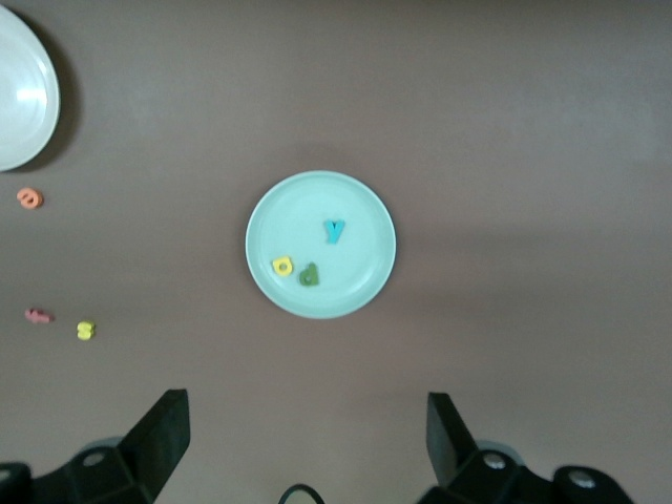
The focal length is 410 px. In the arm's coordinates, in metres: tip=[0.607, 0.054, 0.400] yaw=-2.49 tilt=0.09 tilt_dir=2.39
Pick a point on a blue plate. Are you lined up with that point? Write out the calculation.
Blue plate: at (320, 242)
Spot straight below the gripper: (323, 237)
Gap right in the picture ≈ -0.003 m
Gap up in the picture ≈ -0.006 m
Picture right, in the arm's axes = (cos(yaw), sin(yaw)) = (cos(-2.49), sin(-2.49)) = (-0.795, -0.606)
Picture up, in the arm's axes = (-sin(yaw), cos(yaw)) = (0.606, -0.795)
Move = gap right × picture right + gap up × picture up = -0.003 × (-0.795, -0.606) + (-0.006) × (0.606, -0.795) = (-0.001, 0.007) m
Target = tip + move = (0.607, 0.054) + (-0.001, 0.007) = (0.606, 0.061) m
Length of the move = √((-0.001)² + 0.007²) = 0.007 m
Lined up (within 0.02 m)? 0.007 < 0.02, so yes
